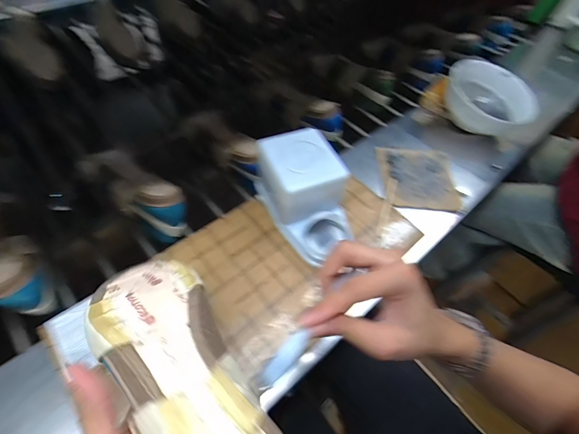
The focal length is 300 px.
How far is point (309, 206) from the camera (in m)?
0.391
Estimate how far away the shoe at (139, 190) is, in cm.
50.1
